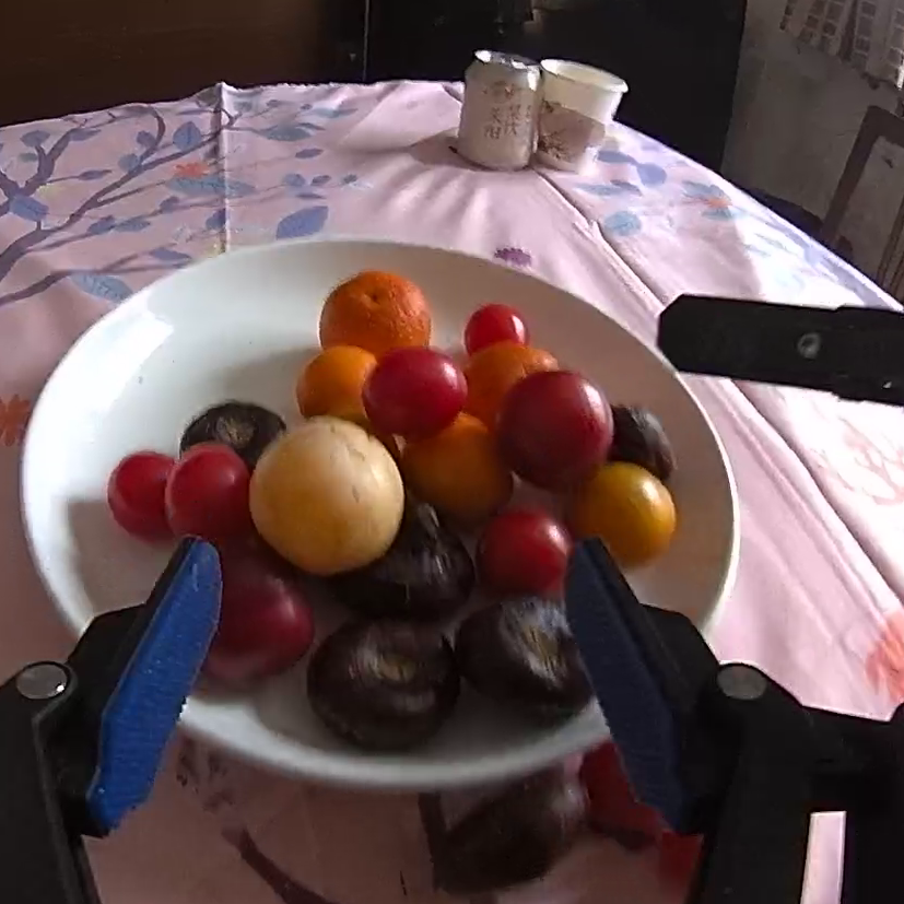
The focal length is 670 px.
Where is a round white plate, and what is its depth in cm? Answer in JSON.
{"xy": [226, 327], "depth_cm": 29.5}
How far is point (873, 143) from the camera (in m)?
0.746
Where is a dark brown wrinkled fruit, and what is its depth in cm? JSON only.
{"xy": [385, 682], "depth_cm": 16.2}
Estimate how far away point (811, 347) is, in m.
0.123
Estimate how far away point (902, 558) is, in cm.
23.6
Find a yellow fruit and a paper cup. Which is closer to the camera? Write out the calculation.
Yellow fruit: at (324, 494), depth ≈ 16.7 cm
Paper cup: at (578, 100), depth ≈ 50.0 cm
Depths: 16.7 < 50.0
Answer: yellow fruit
